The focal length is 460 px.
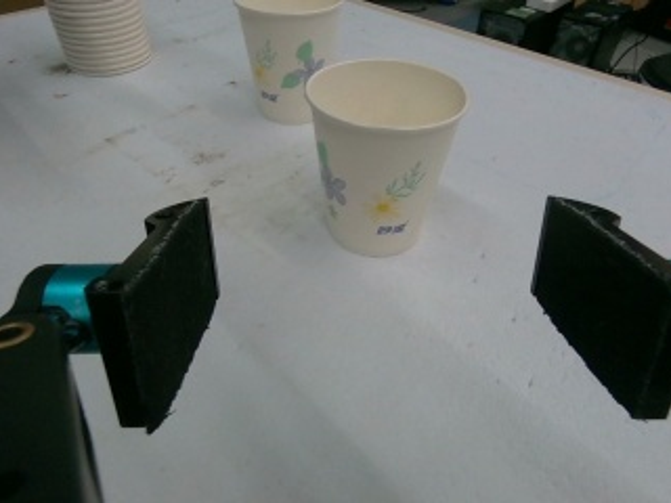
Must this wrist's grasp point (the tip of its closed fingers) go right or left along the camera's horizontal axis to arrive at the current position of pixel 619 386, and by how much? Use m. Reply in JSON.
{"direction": "right", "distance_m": 0.044}

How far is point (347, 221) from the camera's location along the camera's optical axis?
22.9cm

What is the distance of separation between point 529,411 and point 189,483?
5.17 inches

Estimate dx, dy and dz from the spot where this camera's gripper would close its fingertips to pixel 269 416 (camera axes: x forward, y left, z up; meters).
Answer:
(0.065, 0.035, -0.058)

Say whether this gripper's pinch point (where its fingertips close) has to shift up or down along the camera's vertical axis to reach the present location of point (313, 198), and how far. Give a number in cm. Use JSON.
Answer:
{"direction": "up", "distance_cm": 3.9}

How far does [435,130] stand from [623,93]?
0.302m

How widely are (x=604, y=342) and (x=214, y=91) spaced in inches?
14.13

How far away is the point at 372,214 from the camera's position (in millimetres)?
220

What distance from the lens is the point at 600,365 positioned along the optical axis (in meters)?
0.090

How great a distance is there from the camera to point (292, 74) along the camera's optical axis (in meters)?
0.310

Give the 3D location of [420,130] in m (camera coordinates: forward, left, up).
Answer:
(0.184, -0.035, 0.049)

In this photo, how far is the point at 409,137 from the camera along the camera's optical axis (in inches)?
7.32

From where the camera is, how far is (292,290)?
22.4 centimetres

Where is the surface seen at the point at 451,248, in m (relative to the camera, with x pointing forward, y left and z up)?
(0.247, -0.063, 0.002)

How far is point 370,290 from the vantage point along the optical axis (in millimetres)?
225

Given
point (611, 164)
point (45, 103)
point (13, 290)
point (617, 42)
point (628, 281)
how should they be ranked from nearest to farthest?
point (628, 281)
point (13, 290)
point (611, 164)
point (45, 103)
point (617, 42)

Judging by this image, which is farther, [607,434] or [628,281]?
[607,434]

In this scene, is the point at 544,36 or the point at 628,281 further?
the point at 544,36

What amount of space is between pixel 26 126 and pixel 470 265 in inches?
12.77

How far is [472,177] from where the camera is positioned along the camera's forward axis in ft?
0.968

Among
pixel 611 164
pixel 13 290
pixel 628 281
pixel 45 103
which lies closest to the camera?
pixel 628 281

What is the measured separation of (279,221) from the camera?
0.260 metres

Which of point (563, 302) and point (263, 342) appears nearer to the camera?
point (563, 302)

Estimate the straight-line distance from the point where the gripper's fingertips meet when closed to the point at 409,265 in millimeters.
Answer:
129

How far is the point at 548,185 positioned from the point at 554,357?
134 millimetres

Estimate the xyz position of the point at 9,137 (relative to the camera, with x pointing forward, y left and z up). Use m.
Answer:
(0.319, 0.228, 0.080)

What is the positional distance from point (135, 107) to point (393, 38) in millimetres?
268
